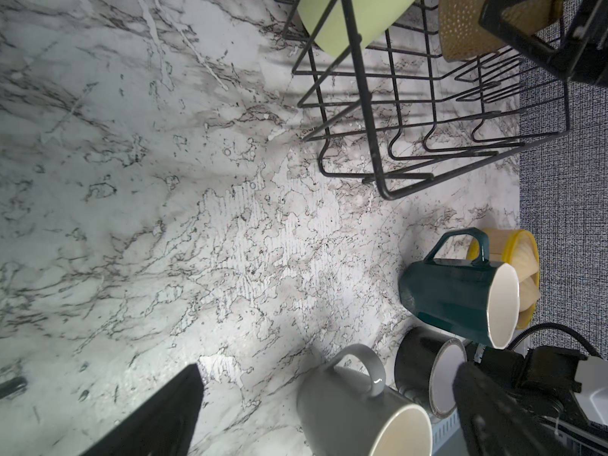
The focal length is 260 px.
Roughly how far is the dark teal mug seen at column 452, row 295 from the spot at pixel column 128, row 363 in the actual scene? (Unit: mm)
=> About 284 mm
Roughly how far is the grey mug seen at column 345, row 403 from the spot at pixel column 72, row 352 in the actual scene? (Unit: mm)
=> About 183 mm
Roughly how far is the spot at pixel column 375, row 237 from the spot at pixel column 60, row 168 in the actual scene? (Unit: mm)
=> About 270 mm
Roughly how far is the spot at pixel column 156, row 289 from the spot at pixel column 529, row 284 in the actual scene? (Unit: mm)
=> About 537 mm
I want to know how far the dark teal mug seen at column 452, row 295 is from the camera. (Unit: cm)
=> About 25.4 cm
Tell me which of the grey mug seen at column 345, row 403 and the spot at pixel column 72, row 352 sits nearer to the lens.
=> The spot at pixel column 72, row 352
